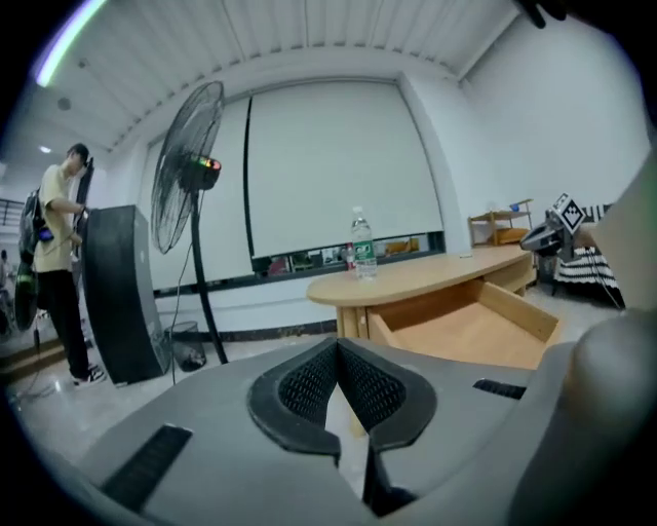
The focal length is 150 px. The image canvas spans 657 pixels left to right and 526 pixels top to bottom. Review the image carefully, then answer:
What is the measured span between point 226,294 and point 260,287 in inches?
12.53

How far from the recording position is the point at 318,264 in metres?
1.276

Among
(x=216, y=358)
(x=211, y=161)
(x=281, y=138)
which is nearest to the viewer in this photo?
(x=211, y=161)

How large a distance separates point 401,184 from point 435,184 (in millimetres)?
381

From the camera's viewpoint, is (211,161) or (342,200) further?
(342,200)

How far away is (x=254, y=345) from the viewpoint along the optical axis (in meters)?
0.966

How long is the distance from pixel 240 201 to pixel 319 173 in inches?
28.62

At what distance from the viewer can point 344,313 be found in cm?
35.3

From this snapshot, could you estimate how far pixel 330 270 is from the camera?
1.285m

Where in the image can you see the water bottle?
(361, 248)

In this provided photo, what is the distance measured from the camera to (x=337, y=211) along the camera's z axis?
122.6 cm

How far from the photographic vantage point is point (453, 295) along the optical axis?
1.264 feet

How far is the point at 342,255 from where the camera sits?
4.191 ft

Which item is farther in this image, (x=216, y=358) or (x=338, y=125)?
(x=338, y=125)

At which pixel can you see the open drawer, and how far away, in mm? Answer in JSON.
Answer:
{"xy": [462, 334], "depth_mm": 256}

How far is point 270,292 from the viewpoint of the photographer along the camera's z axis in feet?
3.557

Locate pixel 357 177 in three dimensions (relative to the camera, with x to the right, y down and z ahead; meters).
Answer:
(0.218, -0.726, 1.218)

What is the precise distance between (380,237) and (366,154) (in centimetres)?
76.9

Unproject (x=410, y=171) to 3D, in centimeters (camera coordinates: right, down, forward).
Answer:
(72.6, -84.9, 123.4)
